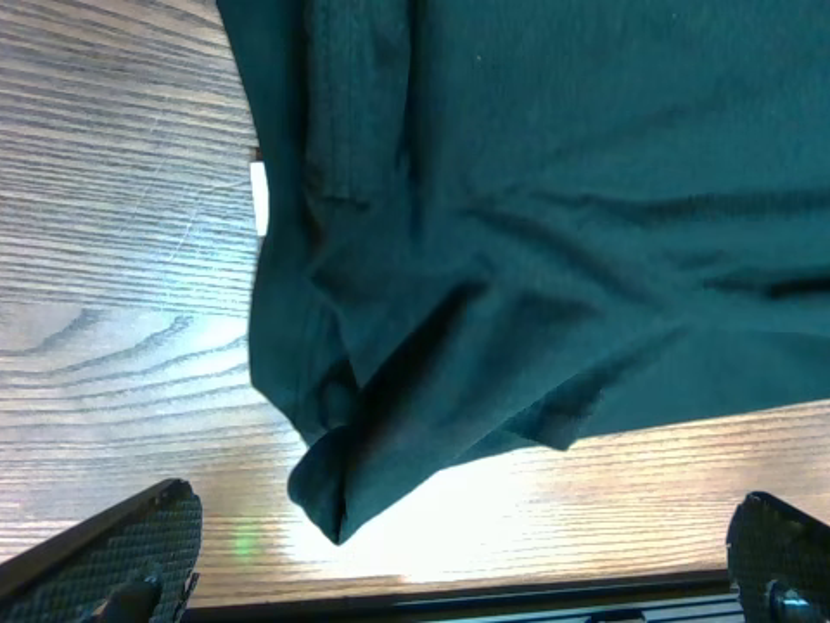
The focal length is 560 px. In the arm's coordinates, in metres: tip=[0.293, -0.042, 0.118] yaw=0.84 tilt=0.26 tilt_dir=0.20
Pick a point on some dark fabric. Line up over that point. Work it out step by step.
Dark fabric: at (642, 217)
Spot straight below the gripper: (393, 203)
Error right in the image ≈ 0.096 m
Error up in the image ≈ -0.012 m
Image right, in the arm's axes = (cos(yaw), sin(yaw)) = (cos(0.84), sin(0.84)) = (0.667, 0.745)
Image up, in the arm's axes = (-sin(yaw), cos(yaw)) = (-0.745, 0.667)
Move = error right · image right + error up · image up = 0.096 · (0.667, 0.745) + (-0.012) · (-0.745, 0.667) = (0.073, 0.064) m
Goal = tip + move = (0.293, -0.042) + (0.073, 0.064) = (0.366, 0.022) m
Length of the move = √(0.073² + 0.064²) = 0.097 m
Lined up to begin with (within 0.02 m)? 0.097 ≥ 0.02, so no
